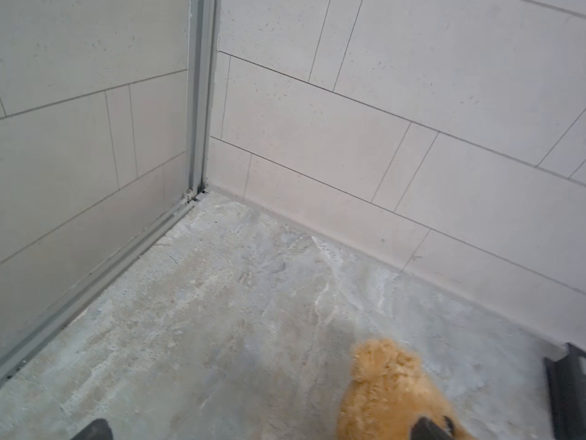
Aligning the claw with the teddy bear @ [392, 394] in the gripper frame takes 10 cm right and 10 cm down.
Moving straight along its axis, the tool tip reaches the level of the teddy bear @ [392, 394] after 10 cm.
